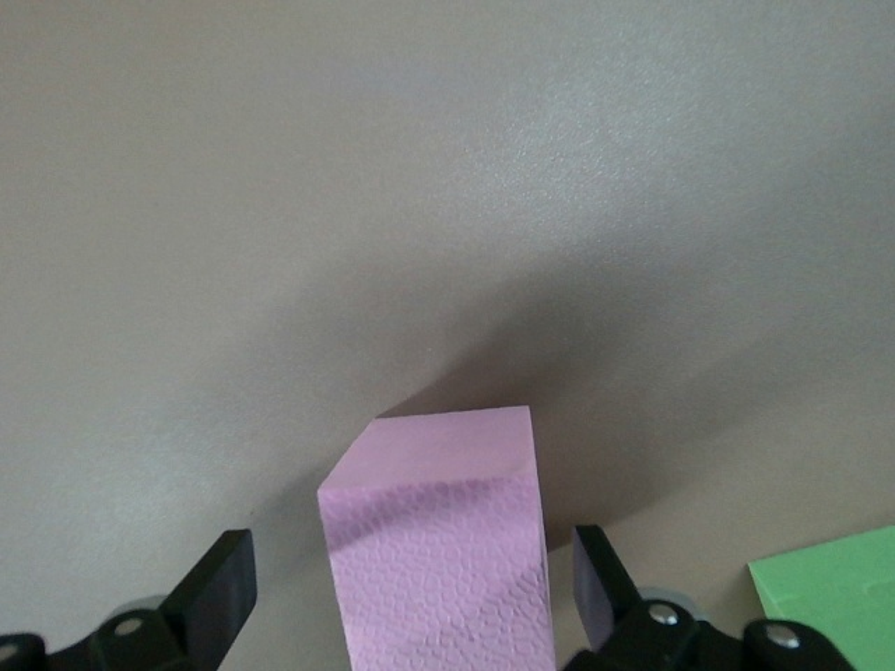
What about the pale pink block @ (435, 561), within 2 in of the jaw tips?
Yes.
